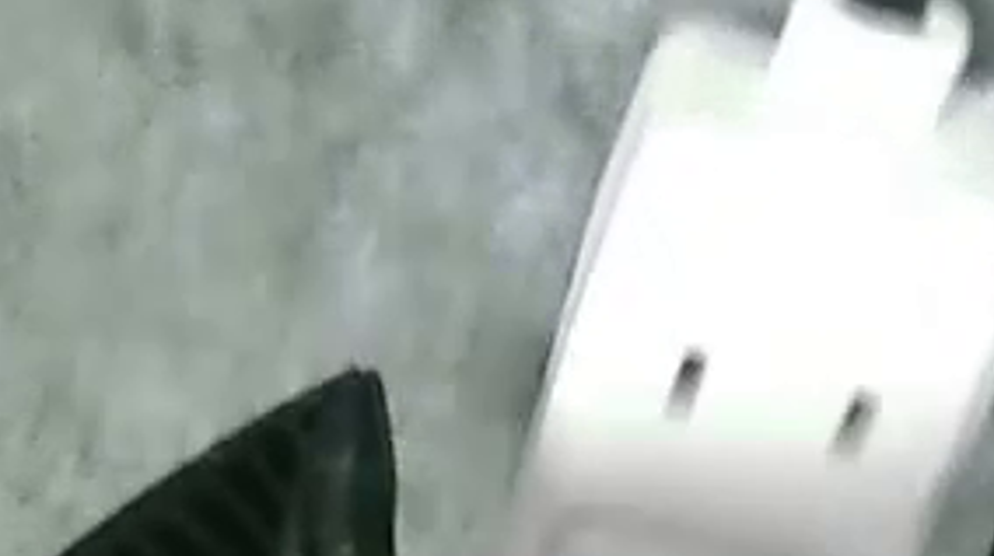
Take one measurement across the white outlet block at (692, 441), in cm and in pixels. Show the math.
Actual size: about 3.1 cm
Opposite edges: (541, 391), (930, 521)
Size in the image = sqrt((930 - 541)^2 + (521 - 391)^2) = 410 px
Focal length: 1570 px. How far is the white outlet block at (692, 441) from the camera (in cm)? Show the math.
Distance from the camera = focal length * actual size / size in the image = 1570 * 3.1 / 410 = 11.9 cm
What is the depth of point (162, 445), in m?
0.163
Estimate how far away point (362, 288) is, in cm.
14.7
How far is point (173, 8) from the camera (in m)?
0.134
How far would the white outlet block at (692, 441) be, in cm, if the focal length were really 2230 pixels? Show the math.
Distance from the camera = focal length * actual size / size in the image = 2230 * 3.1 / 410 = 16.9 cm
